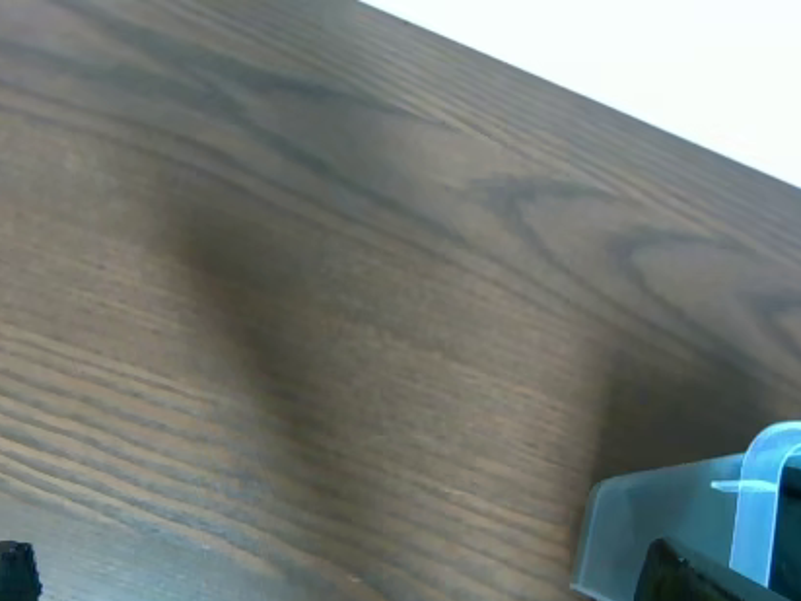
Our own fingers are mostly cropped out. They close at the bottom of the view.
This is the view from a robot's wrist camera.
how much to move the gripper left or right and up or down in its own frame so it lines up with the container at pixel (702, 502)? 161 mm to the right, then 103 mm down
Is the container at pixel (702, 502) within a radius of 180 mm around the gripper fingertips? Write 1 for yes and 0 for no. 0
